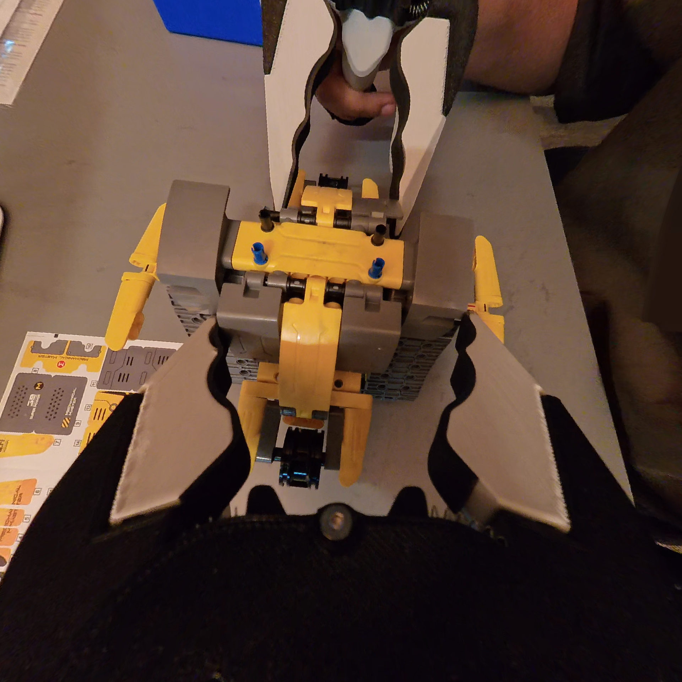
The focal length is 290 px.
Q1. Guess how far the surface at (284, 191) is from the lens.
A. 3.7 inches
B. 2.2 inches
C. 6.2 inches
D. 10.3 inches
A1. C

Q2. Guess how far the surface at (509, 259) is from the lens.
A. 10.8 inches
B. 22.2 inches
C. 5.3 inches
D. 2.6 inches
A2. A

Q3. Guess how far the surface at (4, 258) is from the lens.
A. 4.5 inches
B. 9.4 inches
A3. B

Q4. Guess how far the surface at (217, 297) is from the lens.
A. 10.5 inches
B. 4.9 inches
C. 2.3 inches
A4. B

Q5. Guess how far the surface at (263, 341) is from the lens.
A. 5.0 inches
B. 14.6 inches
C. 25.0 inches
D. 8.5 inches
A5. A

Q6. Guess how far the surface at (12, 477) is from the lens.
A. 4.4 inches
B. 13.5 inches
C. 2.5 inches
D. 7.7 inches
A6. D

